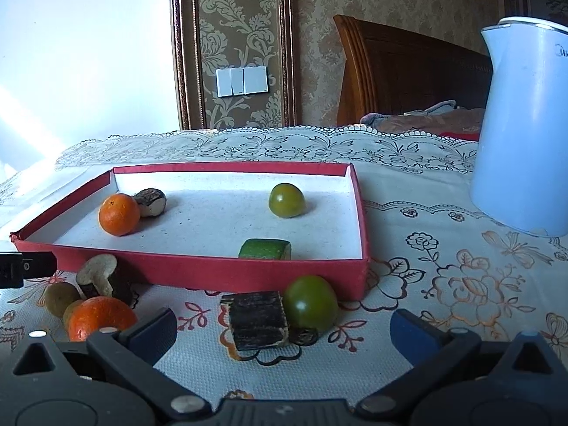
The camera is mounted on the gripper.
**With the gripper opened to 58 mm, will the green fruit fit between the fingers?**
yes

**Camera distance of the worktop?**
199 mm

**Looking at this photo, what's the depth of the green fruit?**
300 mm

